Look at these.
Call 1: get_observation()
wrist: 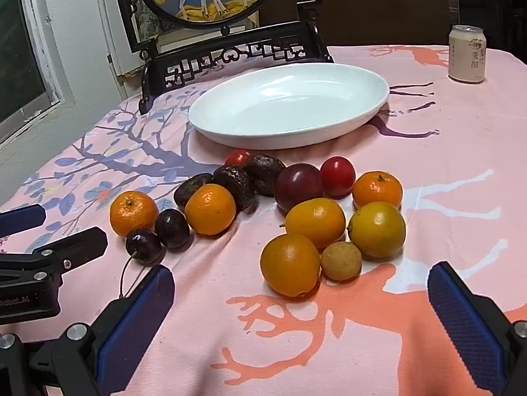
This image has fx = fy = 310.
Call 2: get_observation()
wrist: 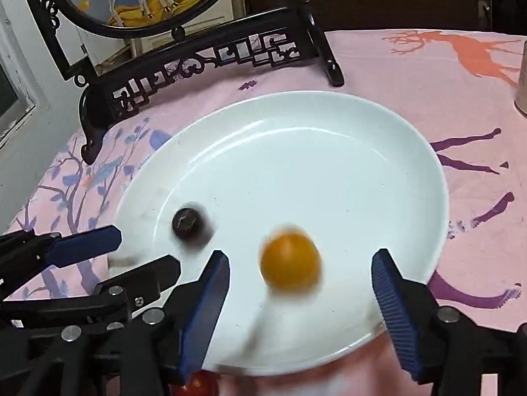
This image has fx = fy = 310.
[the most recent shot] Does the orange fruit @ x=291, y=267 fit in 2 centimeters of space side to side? Nope.
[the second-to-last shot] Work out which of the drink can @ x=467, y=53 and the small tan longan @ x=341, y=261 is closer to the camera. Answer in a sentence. Between the drink can @ x=467, y=53 and the small tan longan @ x=341, y=261, the one that comes first in depth is the small tan longan.
